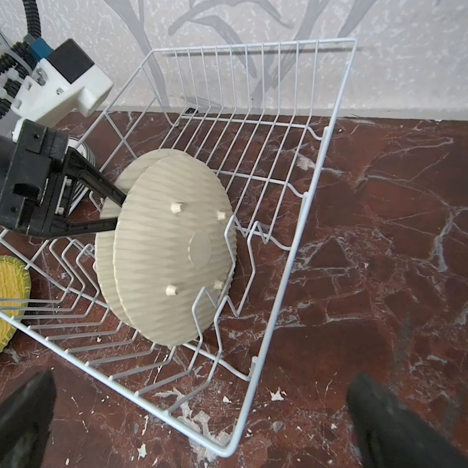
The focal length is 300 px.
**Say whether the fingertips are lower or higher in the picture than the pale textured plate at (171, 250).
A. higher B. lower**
B

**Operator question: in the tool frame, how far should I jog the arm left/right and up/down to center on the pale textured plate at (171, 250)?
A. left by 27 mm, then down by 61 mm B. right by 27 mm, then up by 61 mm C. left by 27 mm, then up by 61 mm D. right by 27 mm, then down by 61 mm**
A

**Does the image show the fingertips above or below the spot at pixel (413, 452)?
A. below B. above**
B

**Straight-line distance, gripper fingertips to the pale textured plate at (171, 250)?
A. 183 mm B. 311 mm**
A

